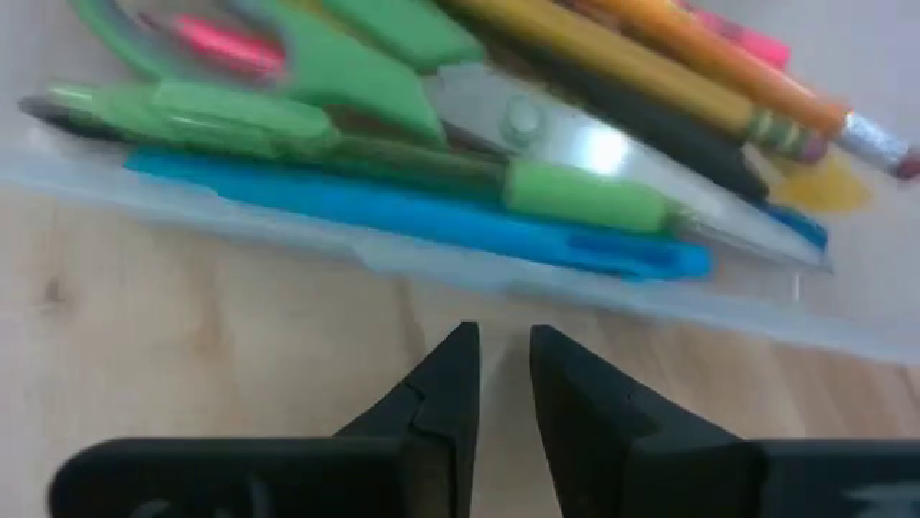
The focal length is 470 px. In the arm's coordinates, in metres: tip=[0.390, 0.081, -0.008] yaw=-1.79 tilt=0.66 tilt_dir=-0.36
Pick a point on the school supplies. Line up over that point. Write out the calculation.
School supplies: at (475, 158)
Where the gripper would land: (503, 343)
Offset right in the image ≈ -0.010 m
Offset up in the image ≈ 0.035 m
Image right, in the arm's axes = (cos(yaw), sin(yaw)) = (cos(-1.79), sin(-1.79)) = (-0.217, -0.976)
Image up, in the arm's axes = (-sin(yaw), cos(yaw)) = (0.976, -0.217)
Move = offset right · image right + offset up · image up = -0.010 · (-0.217, -0.976) + 0.035 · (0.976, -0.217) = (0.036, 0.002) m
New position = tip + move = (0.390, 0.081) + (0.036, 0.002) = (0.426, 0.083) m
Length of the move = √(0.036² + 0.002²) = 0.036 m
Lined up already (within 0.02 m)? 0.036 ≥ 0.02, so no
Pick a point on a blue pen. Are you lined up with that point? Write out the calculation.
Blue pen: at (430, 216)
Where the gripper would land: (503, 343)
Offset right in the image ≈ -0.018 m
Offset up in the image ≈ 0.023 m
Image right, in the arm's axes = (cos(yaw), sin(yaw)) = (cos(-1.79), sin(-1.79)) = (-0.217, -0.976)
Image up, in the arm's axes = (-sin(yaw), cos(yaw)) = (0.976, -0.217)
Move = offset right · image right + offset up · image up = -0.018 · (-0.217, -0.976) + 0.023 · (0.976, -0.217) = (0.026, 0.013) m
New position = tip + move = (0.390, 0.081) + (0.026, 0.013) = (0.416, 0.094) m
Length of the move = √(0.026² + 0.013²) = 0.029 m
Lined up (within 0.02 m)? 0.029 ≥ 0.02, so no
